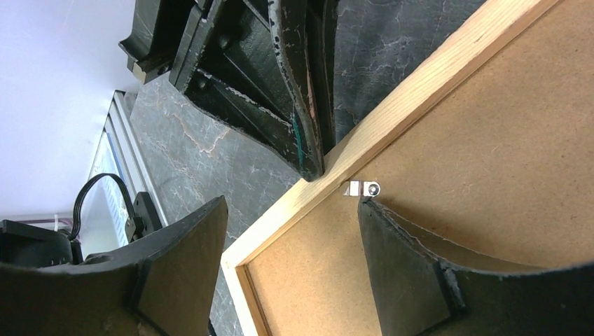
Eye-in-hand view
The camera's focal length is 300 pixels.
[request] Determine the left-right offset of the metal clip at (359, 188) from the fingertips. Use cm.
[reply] 3.4 to the right
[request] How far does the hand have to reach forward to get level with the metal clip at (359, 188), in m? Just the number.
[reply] 0.009
